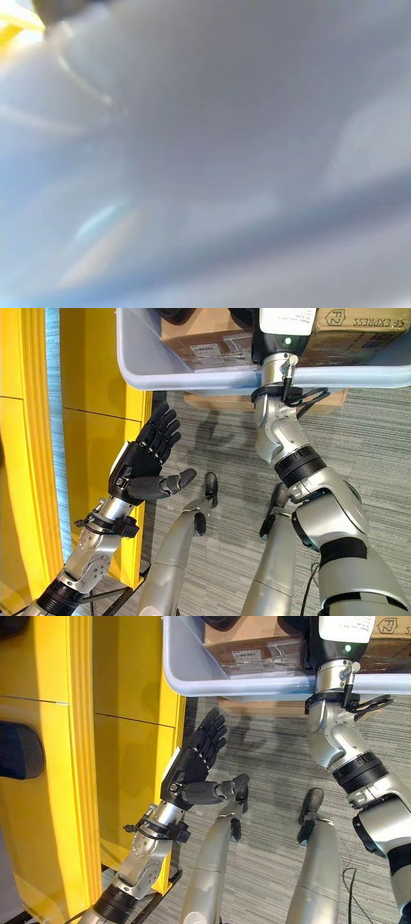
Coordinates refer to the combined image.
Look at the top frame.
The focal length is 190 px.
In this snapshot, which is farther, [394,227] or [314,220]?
[314,220]

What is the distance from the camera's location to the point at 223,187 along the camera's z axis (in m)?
0.166

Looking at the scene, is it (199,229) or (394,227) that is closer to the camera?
(394,227)

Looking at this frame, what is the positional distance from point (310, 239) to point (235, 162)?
0.076m

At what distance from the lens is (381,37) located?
16.1 centimetres

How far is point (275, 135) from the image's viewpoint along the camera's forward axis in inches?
5.64

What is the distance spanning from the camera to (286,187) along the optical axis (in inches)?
5.72

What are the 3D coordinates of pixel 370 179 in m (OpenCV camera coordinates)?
(0.105, 0.012, 0.122)

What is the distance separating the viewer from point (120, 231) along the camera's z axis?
127 mm

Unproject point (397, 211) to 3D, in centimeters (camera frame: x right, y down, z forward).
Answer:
(9.3, 2.4, 9.2)

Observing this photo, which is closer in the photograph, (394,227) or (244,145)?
(394,227)

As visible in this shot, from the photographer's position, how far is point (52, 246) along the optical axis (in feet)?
0.479

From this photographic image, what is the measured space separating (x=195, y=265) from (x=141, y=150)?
0.324 ft

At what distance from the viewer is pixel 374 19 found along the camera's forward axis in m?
0.157

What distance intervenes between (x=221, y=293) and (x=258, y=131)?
0.362ft

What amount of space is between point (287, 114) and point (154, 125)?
0.375ft

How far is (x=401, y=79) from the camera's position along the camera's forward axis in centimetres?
13.0
